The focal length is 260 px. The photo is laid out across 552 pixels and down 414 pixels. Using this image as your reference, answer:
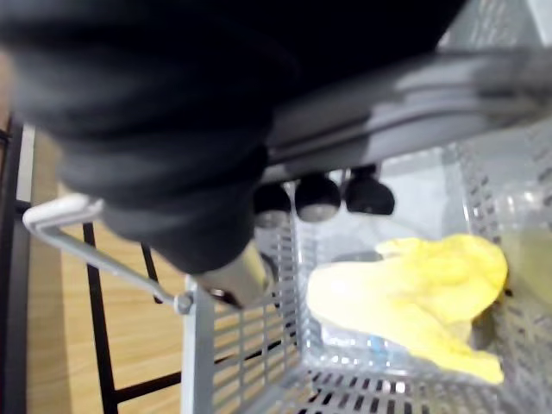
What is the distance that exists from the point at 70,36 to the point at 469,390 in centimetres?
32.7

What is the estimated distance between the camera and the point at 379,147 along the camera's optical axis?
0.234 ft

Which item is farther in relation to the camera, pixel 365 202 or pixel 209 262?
pixel 365 202

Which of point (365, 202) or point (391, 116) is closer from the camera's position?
point (391, 116)

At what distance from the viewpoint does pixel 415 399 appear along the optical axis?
0.749 feet

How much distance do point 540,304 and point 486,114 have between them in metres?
0.173

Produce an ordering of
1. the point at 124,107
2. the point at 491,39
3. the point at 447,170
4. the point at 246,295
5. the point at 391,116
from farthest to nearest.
1. the point at 447,170
2. the point at 491,39
3. the point at 246,295
4. the point at 391,116
5. the point at 124,107

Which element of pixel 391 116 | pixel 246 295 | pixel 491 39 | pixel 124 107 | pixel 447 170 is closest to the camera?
pixel 124 107

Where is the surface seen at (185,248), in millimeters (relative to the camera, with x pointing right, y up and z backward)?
(-19, -7, -61)

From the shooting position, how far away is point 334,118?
6.4 cm

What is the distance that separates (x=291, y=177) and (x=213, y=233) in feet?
0.122

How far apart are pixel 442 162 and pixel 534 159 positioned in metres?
0.130

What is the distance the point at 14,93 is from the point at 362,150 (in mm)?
76

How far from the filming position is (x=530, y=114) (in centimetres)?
6.0

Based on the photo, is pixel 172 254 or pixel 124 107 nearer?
pixel 124 107

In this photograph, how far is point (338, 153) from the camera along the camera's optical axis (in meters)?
0.074

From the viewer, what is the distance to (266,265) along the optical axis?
10.2cm

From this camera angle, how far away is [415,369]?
0.269 metres

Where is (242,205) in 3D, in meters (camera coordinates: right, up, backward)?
(-0.006, 0.003, -0.061)

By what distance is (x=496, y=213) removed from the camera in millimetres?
204

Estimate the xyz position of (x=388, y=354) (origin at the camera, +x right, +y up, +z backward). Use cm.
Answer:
(13.1, -15.0, -28.6)

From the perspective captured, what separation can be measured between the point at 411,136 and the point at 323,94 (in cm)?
2.6

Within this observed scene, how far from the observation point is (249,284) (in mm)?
88
